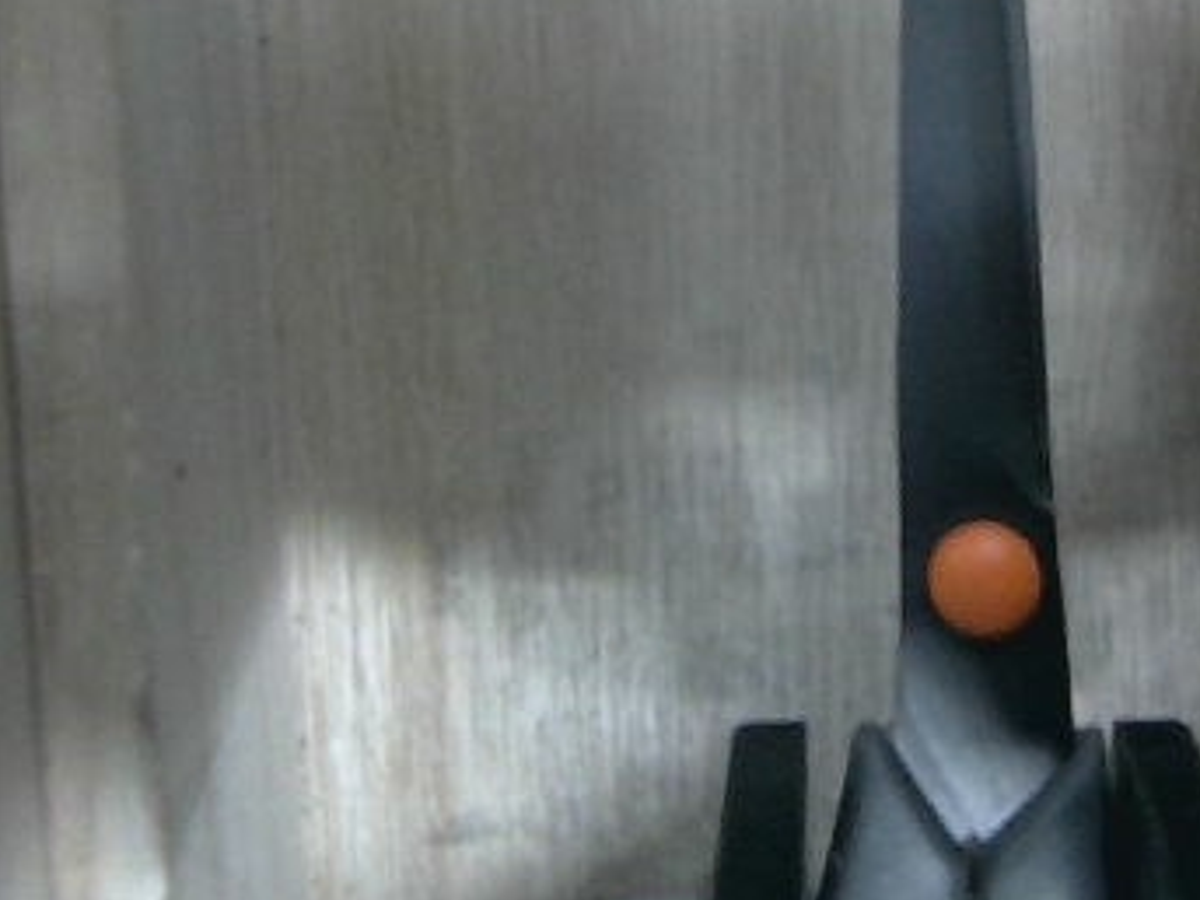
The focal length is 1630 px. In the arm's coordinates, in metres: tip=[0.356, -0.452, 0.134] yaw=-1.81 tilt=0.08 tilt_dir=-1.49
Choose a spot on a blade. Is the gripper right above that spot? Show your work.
Blade: at (984, 723)
Spot straight below the gripper: (960, 798)
Offset right in the image ≈ -0.001 m
Offset up in the image ≈ 0.015 m
Image right, in the arm's axes = (cos(yaw), sin(yaw)) = (cos(-1.81), sin(-1.81)) = (-0.237, -0.972)
Image up, in the arm's axes = (-sin(yaw), cos(yaw)) = (0.972, -0.237)
Move = offset right · image right + offset up · image up = -0.001 · (-0.237, -0.972) + 0.015 · (0.972, -0.237) = (0.015, -0.003) m
Target = tip + move = (0.356, -0.452) + (0.015, -0.003) = (0.371, -0.455) m
Distance to move = √(0.015² + (-0.003)²) = 0.015 m
Lined up (within 0.02 m)? 0.015 < 0.02, so yes
